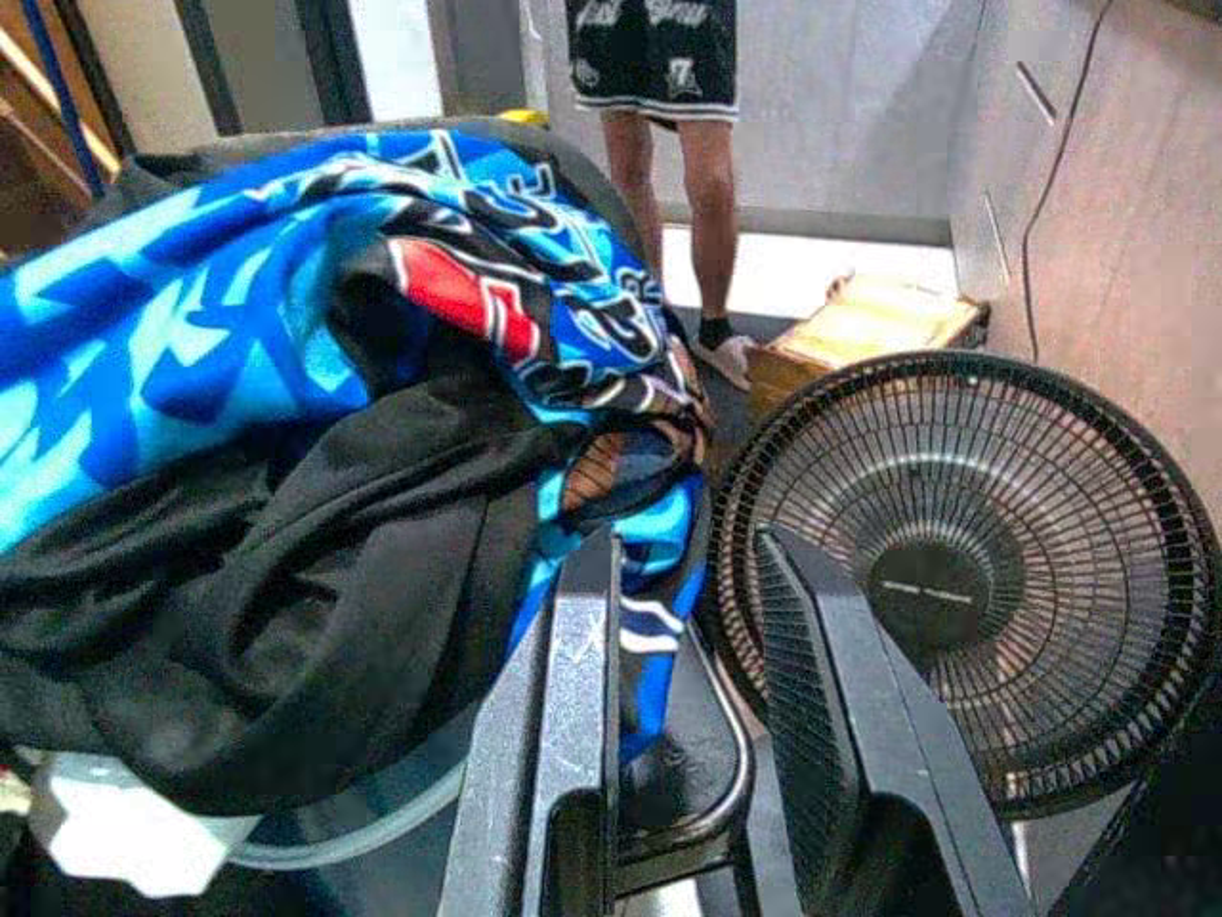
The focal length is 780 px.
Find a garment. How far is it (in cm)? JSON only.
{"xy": [329, 396], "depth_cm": 22.6}
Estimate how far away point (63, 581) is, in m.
0.199
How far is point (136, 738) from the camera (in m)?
0.199
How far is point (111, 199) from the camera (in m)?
0.339
